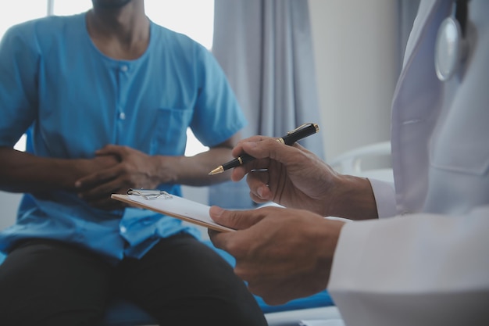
Estimate the physical length of the black pen at (x=283, y=140) from the picture. A rough figure will do.
about 5 inches

Not the pixel distance, the real one: how far is the black pen at (x=283, y=140) from the clipboard at (x=170, y=206)? A rough figure will do.
about 7 inches

Give me the range from the camera to the clipboard clip at (x=150, y=194). A rough figure will do.
about 24 inches

